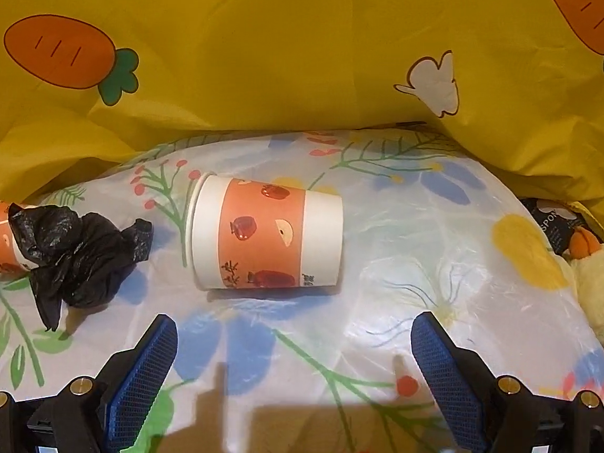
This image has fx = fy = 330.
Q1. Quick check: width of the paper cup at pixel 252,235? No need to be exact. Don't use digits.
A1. Six centimetres.

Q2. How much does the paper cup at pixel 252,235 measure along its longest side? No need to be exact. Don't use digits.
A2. Eight centimetres.

